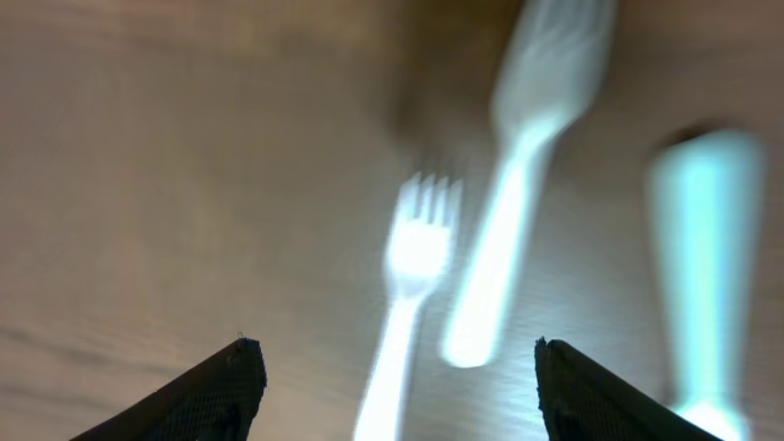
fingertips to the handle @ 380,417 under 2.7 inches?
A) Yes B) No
B
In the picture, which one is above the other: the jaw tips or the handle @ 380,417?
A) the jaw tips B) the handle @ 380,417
A
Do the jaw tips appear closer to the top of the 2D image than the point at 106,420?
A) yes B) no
A
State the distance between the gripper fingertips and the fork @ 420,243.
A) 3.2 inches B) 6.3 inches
A
